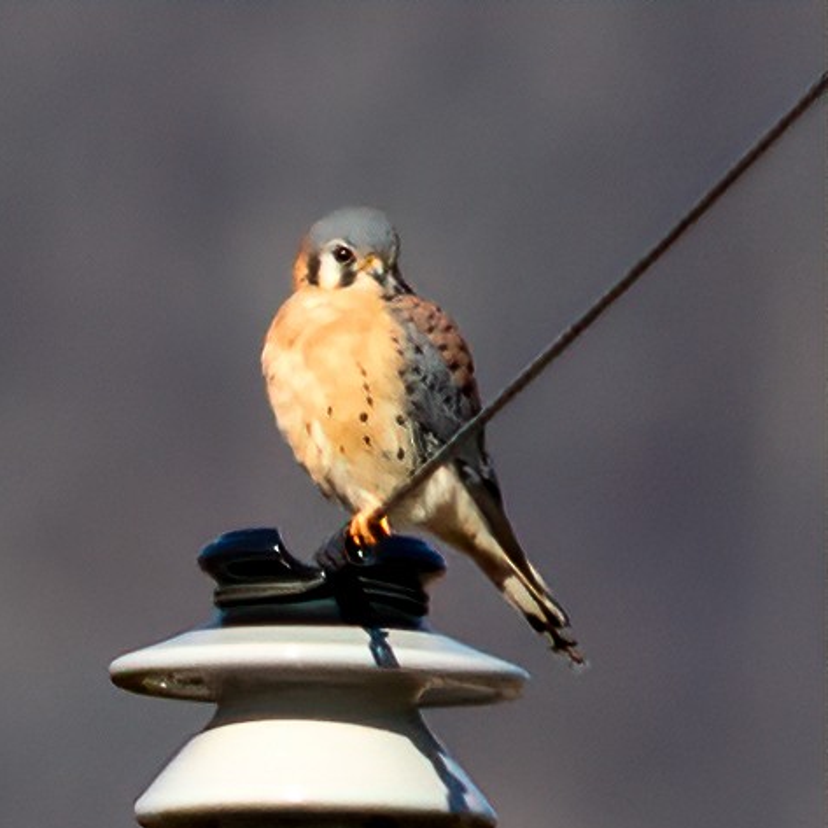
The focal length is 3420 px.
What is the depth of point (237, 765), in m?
1.097
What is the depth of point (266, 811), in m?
1.090
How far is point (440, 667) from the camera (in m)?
1.088
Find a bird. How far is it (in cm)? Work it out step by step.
Position in the image: (392, 406)
Opposite edges: (301, 242), (575, 662)
Size in pixels = sqrt((575 - 301)^2 + (662 - 242)^2) = 501 px
Actual size ≈ 23.0 cm
Distance from the camera = focal length * actual size / size in pixels = 3420 * 23.0 / 501 = 157.0 cm
